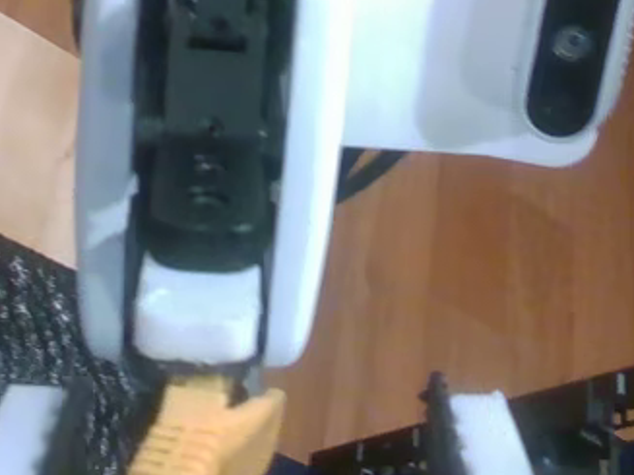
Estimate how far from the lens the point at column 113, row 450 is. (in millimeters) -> 577 mm.
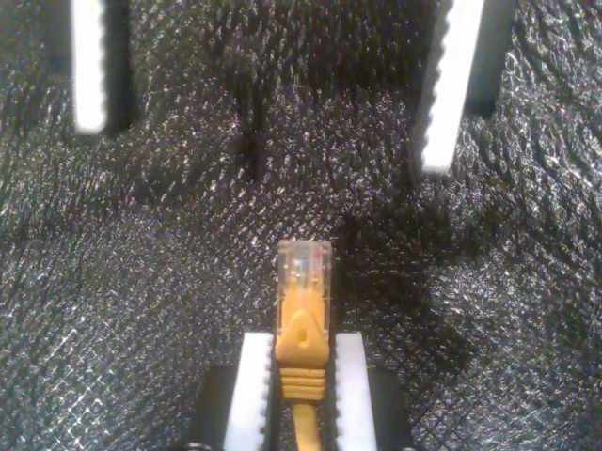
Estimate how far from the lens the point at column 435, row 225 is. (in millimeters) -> 353 mm.
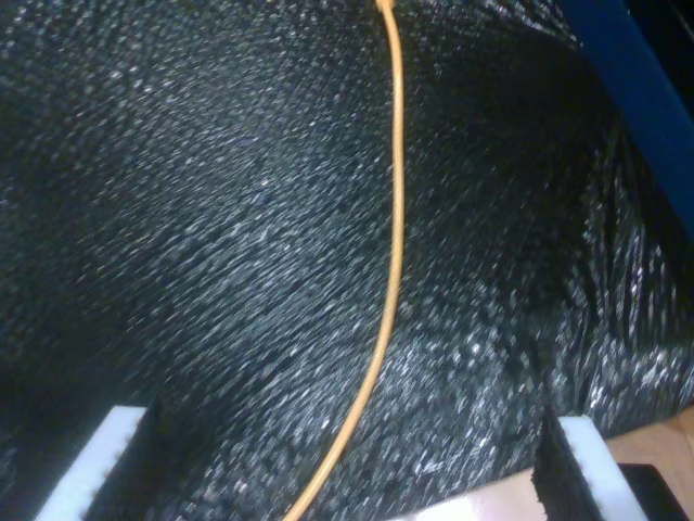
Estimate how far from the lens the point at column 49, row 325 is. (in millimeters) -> 398 mm.
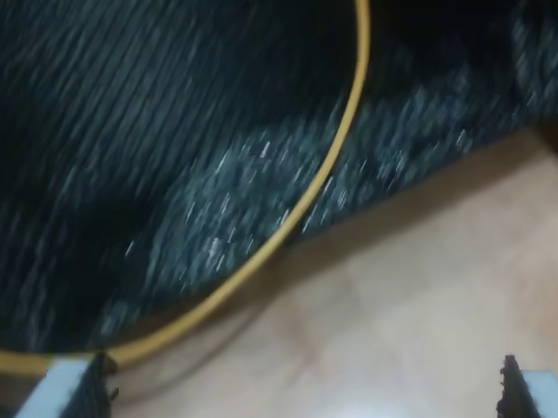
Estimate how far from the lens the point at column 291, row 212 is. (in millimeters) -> 384 mm.
